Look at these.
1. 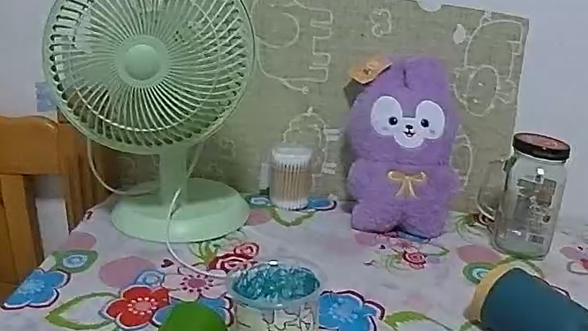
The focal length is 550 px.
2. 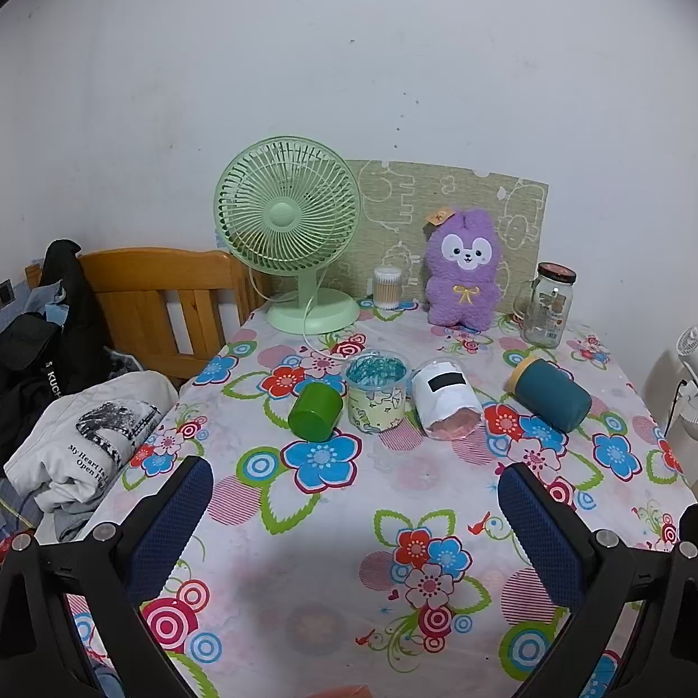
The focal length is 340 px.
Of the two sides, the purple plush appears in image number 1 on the right.
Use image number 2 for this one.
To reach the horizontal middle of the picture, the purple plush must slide left.
